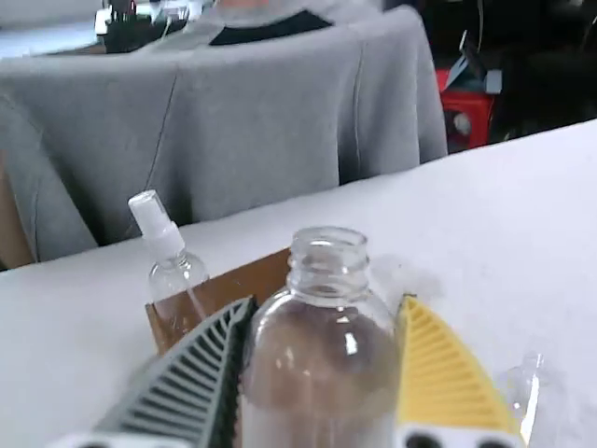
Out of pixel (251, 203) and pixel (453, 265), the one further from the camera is pixel (251, 203).
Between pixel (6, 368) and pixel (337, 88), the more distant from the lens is pixel (337, 88).
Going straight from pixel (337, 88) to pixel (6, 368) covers 41.7 centimeters.
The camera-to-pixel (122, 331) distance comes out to 37.9 centimeters.
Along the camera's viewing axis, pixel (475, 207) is 50.3 centimeters out.
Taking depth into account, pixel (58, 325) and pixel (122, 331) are 6.6 centimeters apart.
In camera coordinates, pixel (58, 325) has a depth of 39.1 centimeters.
